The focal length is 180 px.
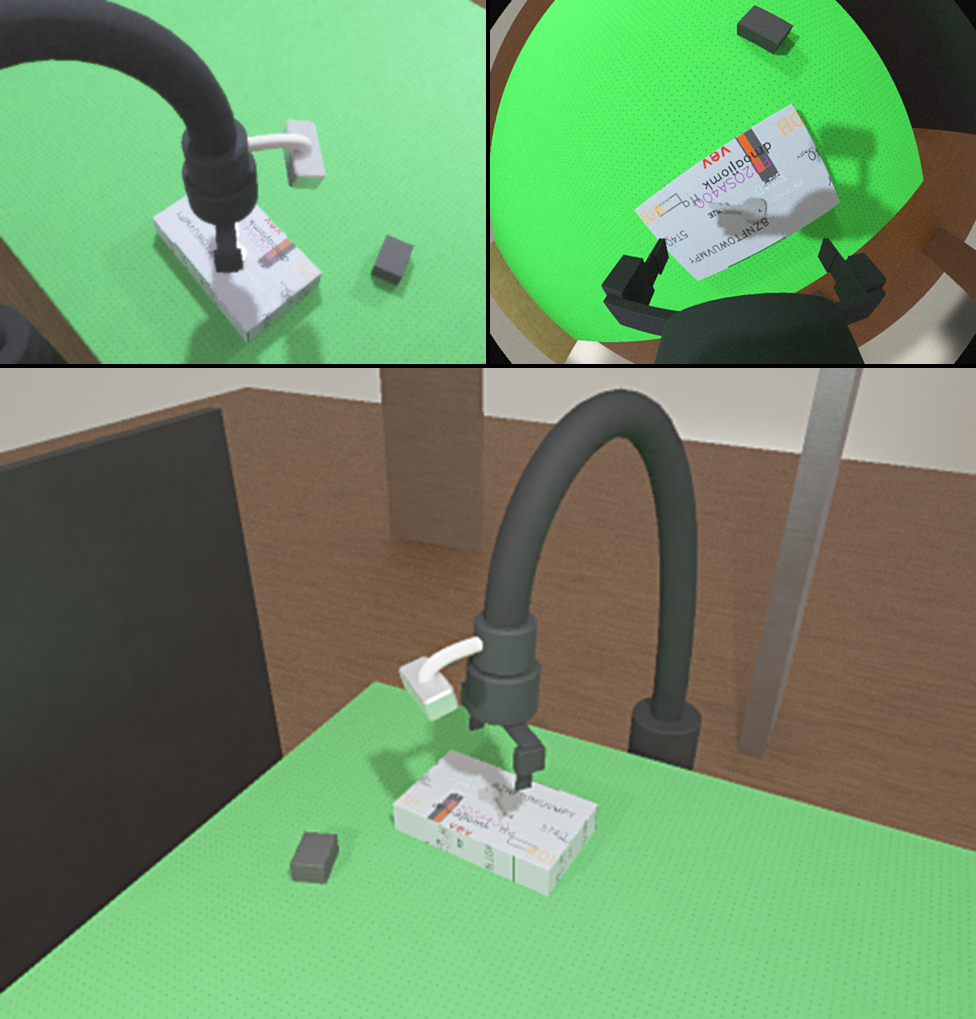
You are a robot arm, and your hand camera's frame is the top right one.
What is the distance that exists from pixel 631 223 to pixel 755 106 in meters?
0.22

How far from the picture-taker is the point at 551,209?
0.21 metres

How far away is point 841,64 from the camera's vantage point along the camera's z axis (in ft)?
0.52

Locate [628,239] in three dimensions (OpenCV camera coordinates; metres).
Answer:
(-0.154, 0.085, 0.222)

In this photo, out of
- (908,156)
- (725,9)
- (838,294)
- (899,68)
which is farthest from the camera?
(899,68)

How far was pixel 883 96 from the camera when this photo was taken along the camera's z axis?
0.547 ft

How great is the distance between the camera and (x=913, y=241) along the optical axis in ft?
3.58

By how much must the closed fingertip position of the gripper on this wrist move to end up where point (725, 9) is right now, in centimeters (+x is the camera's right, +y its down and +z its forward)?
(-1.8, -25.7, 3.1)

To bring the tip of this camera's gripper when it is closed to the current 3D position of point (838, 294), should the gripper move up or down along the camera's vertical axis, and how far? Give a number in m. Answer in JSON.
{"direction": "down", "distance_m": 0.024}

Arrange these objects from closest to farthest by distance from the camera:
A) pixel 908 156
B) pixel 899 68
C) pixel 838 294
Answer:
1. pixel 838 294
2. pixel 908 156
3. pixel 899 68

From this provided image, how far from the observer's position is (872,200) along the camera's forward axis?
0.675 feet

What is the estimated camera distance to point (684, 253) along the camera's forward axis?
0.18m

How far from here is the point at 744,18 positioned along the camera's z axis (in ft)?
0.42

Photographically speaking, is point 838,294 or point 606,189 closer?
point 838,294

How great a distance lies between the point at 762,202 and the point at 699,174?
62 mm

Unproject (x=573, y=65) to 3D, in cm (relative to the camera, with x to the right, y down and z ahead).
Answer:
(-24.8, -18.1, 15.2)

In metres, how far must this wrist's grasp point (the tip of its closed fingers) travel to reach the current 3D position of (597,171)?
0.22

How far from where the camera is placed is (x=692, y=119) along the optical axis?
0.595 ft

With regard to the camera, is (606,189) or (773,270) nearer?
(606,189)

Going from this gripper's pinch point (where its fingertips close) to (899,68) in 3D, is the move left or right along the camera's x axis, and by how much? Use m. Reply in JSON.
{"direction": "right", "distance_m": 0.419}

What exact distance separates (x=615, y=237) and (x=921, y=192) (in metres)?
2.01

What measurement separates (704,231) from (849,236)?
212 millimetres

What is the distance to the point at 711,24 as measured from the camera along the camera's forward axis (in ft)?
0.49

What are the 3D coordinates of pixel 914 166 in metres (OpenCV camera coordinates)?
(0.313, -0.026, 0.191)

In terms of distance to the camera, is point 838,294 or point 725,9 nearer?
point 838,294

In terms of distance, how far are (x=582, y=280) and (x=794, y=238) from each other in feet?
1.51

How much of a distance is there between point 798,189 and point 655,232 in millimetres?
155
